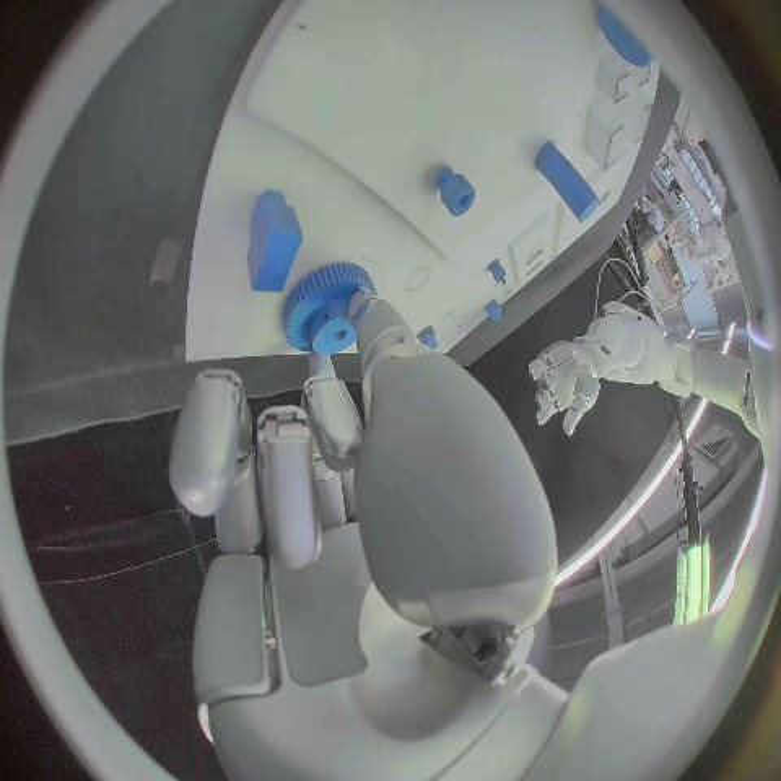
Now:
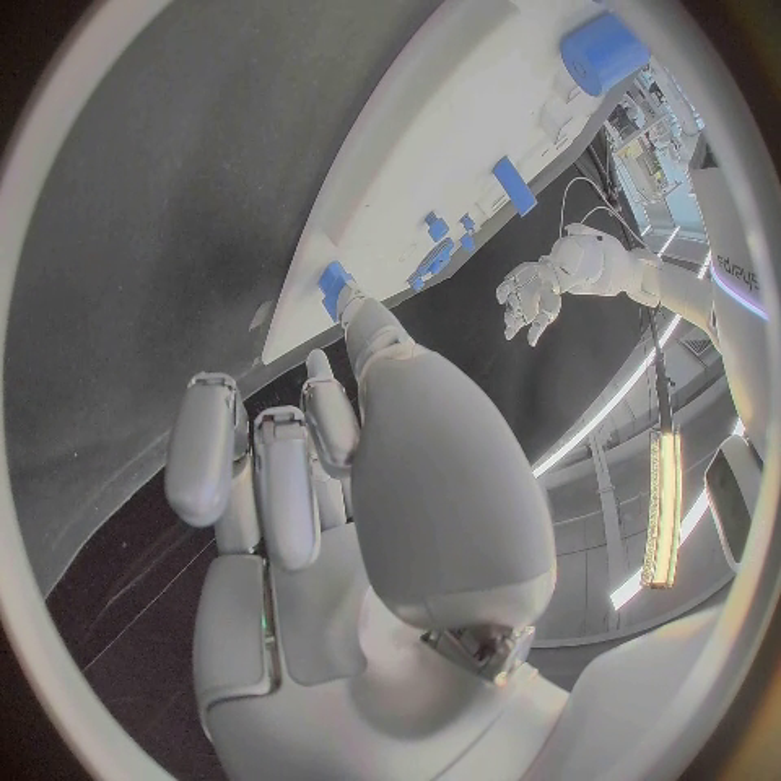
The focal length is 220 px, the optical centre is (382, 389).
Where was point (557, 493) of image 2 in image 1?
[561, 613]
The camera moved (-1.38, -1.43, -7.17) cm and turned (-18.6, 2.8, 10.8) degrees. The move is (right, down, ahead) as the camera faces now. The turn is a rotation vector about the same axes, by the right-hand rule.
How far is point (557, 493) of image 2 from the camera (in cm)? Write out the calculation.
In image 1: (561, 613)
Lens distortion: too large to triangulate
Depth by eye ≈ 223.7 cm
